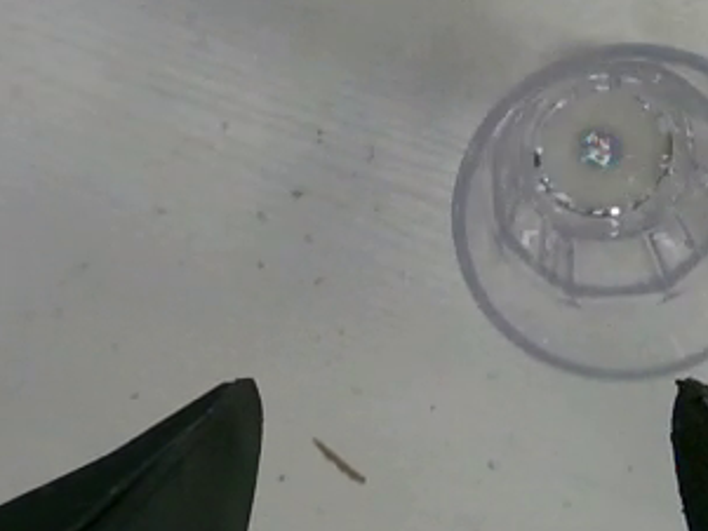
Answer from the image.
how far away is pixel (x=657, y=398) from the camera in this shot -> 316 millimetres.
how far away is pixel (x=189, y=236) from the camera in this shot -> 329 millimetres.
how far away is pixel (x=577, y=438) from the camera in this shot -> 326 millimetres.
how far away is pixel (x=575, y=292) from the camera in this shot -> 310 millimetres.
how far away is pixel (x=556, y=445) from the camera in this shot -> 329 millimetres.
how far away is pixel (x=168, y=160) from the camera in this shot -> 321 millimetres.
